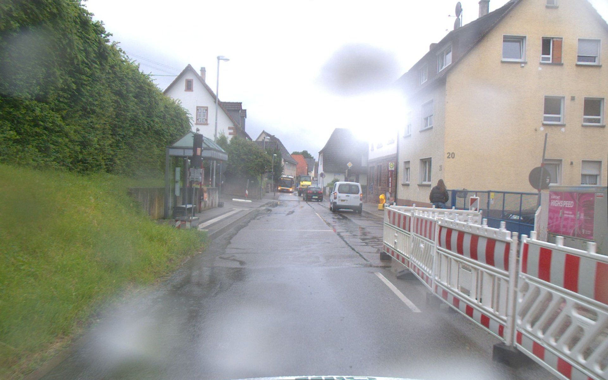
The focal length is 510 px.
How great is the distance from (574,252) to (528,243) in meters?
0.68

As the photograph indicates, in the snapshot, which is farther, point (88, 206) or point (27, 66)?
point (27, 66)

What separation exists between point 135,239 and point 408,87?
96.2 feet

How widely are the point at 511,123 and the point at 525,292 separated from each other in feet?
71.2

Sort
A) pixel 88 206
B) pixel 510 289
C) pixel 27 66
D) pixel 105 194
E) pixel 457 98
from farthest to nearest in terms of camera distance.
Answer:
pixel 457 98
pixel 105 194
pixel 27 66
pixel 88 206
pixel 510 289

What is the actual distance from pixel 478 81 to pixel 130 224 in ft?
63.0

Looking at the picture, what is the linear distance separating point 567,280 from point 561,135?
2315 centimetres

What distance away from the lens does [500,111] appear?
24414 millimetres

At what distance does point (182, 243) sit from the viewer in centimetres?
1091

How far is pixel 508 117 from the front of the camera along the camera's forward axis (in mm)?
24444

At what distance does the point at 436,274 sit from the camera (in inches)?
267

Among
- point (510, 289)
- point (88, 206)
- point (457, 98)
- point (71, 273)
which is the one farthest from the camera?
point (457, 98)

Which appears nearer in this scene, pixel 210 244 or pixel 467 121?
pixel 210 244

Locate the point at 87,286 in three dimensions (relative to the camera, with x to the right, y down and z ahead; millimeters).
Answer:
(-2644, 1131, 6093)

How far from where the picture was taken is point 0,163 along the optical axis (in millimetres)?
9320

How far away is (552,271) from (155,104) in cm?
1945

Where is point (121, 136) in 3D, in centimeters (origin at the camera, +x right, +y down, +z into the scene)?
(-683, -176, 1862)

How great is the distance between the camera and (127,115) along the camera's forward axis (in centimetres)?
1845

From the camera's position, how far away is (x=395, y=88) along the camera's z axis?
4002 centimetres

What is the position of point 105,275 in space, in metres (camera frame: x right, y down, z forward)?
(-2.71, 1.12, 6.82)

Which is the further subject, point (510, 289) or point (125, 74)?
point (125, 74)

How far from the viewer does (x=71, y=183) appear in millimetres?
11472

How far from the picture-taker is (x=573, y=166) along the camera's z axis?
24590 mm
